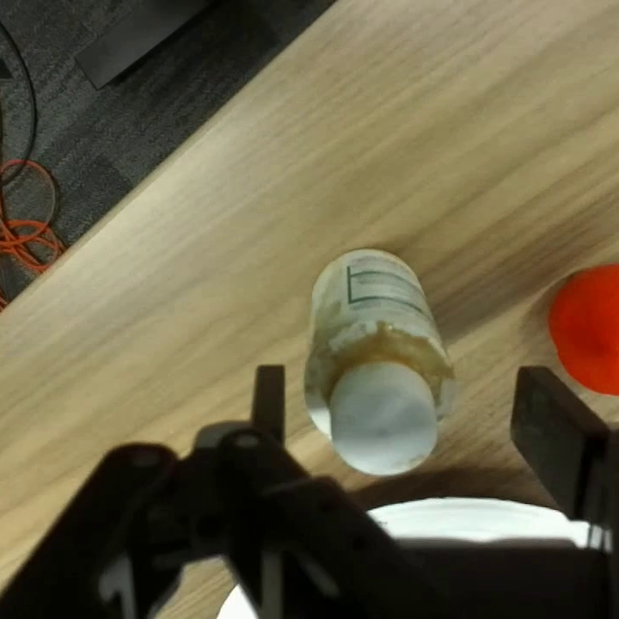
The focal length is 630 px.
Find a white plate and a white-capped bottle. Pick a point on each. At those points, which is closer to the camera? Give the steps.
White plate: pixel (432, 518), depth ≈ 25.2 cm
White-capped bottle: pixel (377, 375), depth ≈ 16.5 cm
Compare the depths: 16.5 < 25.2
Answer: white-capped bottle
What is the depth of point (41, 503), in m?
0.29
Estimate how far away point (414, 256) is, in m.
0.23
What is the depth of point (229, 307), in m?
0.25
